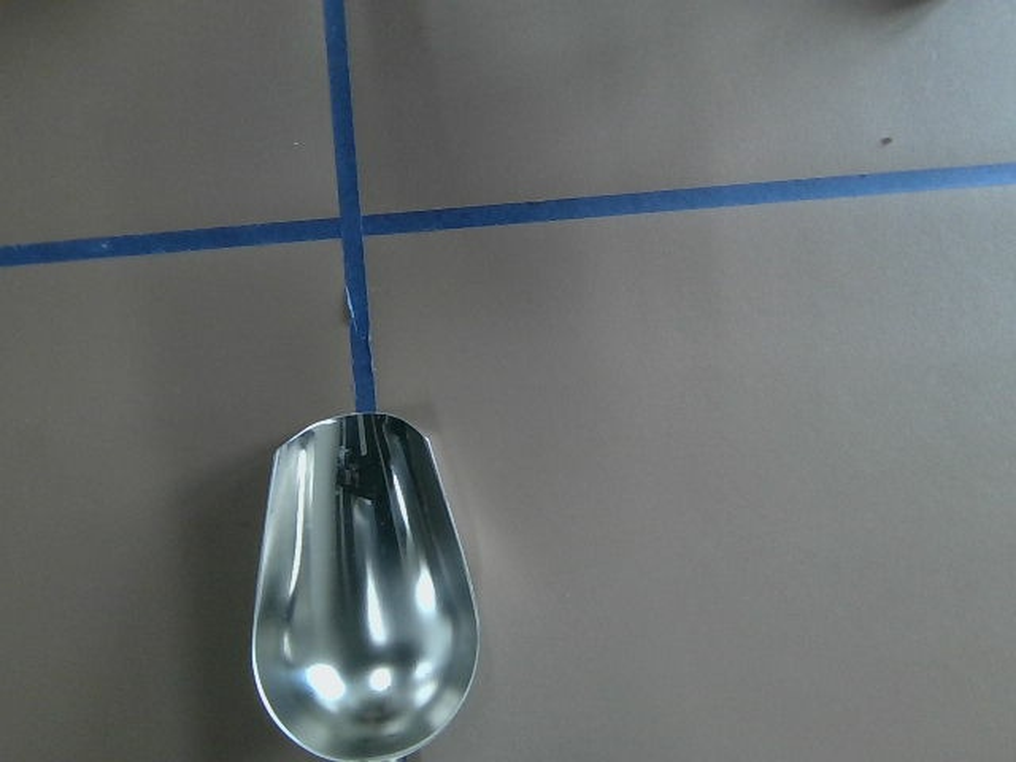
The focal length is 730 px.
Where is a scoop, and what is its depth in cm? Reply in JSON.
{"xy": [365, 642], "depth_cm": 32.9}
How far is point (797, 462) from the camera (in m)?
0.356
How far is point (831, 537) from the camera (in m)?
0.356
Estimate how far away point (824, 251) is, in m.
0.354
